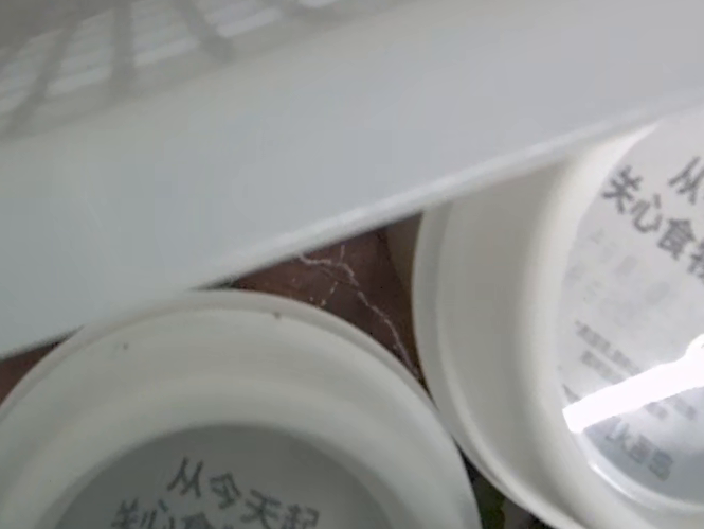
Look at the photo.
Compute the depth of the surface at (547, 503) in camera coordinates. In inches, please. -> 4.1 inches.
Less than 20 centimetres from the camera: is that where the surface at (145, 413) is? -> Yes.
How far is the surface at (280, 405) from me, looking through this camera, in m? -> 0.085 metres.
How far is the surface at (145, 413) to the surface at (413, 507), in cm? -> 3.3 centimetres.
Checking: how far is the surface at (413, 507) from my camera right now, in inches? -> 3.6 inches.
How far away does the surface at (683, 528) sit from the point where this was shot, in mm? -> 102 millimetres.
